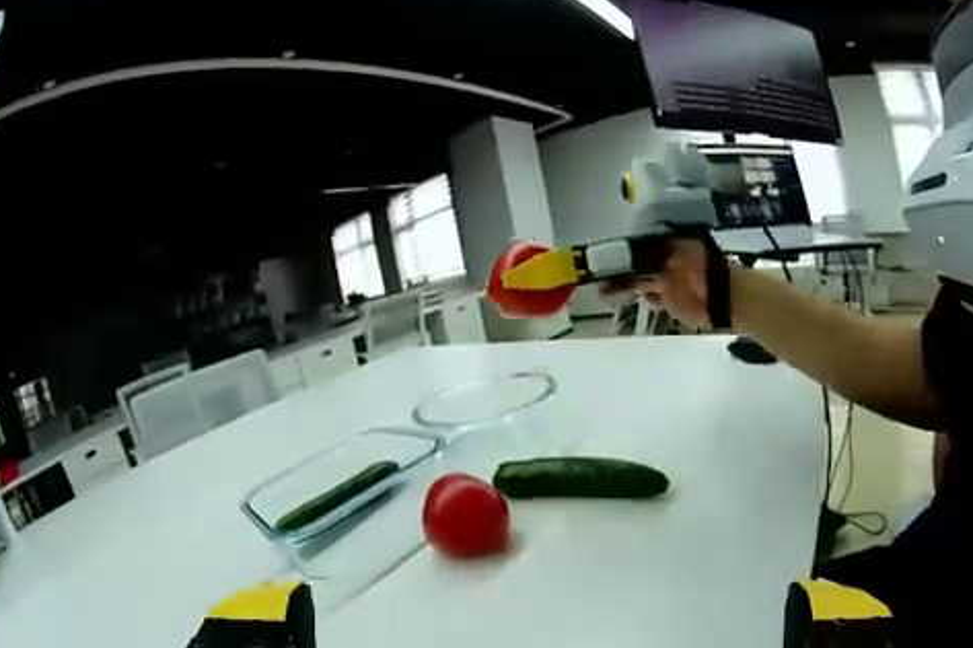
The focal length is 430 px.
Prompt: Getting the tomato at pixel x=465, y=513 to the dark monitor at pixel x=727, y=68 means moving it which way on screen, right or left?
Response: right

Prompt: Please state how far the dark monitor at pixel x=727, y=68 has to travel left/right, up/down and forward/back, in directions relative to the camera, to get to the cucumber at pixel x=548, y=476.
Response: left 16 inches, down 30 inches and back 14 inches

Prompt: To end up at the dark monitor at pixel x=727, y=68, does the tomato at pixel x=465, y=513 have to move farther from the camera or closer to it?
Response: farther

